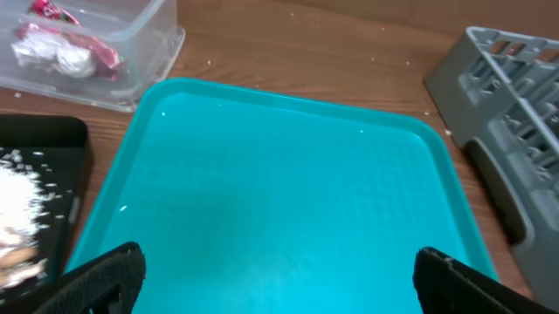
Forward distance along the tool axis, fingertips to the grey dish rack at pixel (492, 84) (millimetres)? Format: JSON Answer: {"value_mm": 325}
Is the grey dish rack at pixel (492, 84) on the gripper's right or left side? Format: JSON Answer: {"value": "right"}
